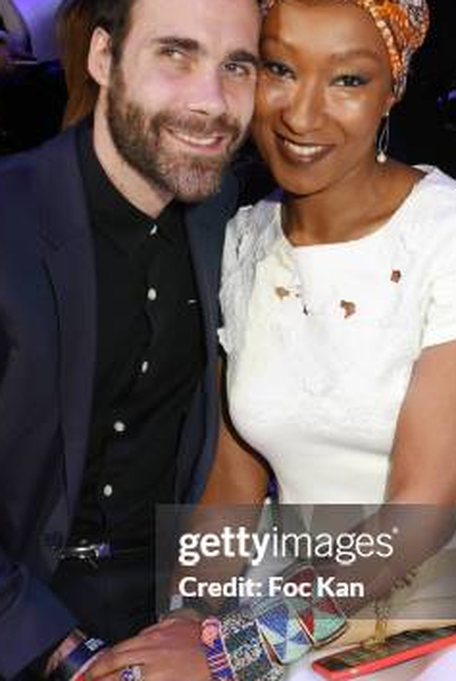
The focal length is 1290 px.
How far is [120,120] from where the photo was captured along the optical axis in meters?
2.06

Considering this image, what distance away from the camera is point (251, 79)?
2.04m

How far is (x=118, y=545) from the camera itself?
2.19 m

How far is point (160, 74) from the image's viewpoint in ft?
6.67

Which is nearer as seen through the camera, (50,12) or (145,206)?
(145,206)

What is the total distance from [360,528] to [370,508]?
0.08 meters

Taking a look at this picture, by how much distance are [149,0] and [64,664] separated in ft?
3.41

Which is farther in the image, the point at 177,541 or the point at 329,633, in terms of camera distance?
the point at 177,541

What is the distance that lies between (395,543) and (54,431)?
55cm

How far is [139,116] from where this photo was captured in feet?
6.66

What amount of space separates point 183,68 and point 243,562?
0.83 meters

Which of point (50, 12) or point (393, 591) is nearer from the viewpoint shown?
point (393, 591)

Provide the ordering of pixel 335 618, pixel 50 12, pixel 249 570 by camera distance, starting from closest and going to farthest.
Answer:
1. pixel 335 618
2. pixel 249 570
3. pixel 50 12

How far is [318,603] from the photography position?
73.6 inches

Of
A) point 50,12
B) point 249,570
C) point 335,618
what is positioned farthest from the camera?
point 50,12

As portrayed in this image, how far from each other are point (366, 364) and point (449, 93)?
4.74 metres

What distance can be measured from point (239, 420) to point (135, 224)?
0.36 meters

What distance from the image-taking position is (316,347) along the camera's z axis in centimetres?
205

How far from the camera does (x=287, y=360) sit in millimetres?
2065

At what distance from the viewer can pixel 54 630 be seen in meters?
1.97

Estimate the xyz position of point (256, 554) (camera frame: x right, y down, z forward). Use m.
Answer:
(0.05, 0.37, 2.21)

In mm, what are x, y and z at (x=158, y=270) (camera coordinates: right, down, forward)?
(-114, -116, 2143)

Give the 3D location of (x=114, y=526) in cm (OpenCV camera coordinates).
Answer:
(-19, 31, 217)
